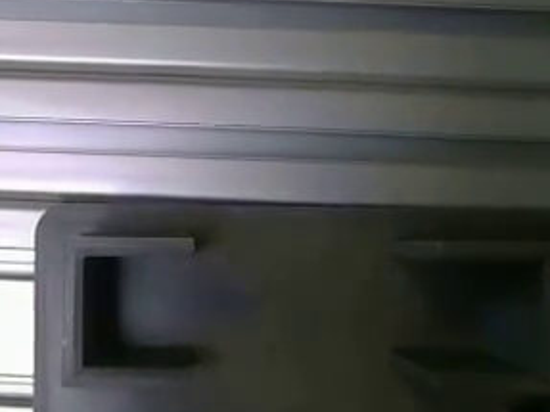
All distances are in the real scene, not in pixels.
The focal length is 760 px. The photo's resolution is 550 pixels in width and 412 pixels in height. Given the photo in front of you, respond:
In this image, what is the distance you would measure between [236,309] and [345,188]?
5.0 cm

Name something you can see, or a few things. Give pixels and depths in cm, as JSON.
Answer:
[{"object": "fixture", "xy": [322, 307], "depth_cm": 23.0}]

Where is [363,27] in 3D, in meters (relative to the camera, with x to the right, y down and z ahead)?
(0.026, -0.054, 0.242)

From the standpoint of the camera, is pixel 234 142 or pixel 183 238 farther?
pixel 234 142

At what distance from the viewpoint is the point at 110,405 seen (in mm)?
220

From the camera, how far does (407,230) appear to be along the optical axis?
236mm

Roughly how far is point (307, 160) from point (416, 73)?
0.140ft

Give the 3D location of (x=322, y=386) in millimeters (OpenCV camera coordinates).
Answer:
(14, 54, 229)

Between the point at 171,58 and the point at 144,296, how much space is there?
0.239 feet

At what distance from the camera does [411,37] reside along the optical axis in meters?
0.243

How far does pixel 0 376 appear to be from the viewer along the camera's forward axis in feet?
0.735

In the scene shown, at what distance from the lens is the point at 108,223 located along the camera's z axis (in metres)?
0.223

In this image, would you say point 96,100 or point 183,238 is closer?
point 183,238

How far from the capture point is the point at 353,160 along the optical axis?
0.240m

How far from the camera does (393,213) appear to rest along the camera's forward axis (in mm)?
235

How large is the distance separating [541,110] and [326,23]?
0.233 ft

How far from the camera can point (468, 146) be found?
245mm
